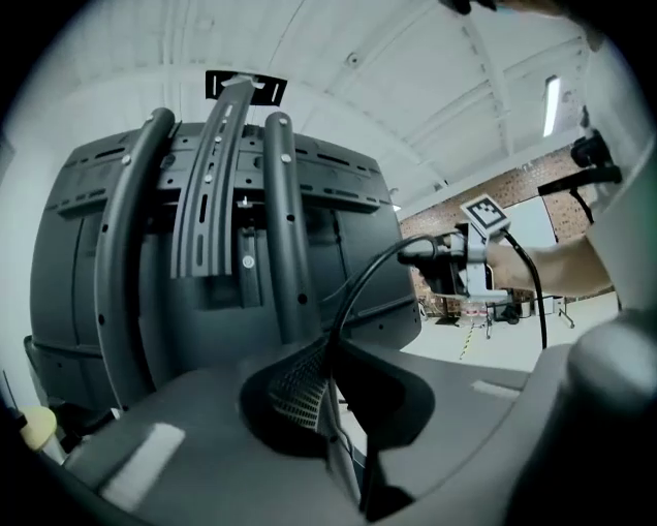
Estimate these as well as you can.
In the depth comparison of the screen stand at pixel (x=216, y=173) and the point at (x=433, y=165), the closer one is the screen stand at pixel (x=216, y=173).
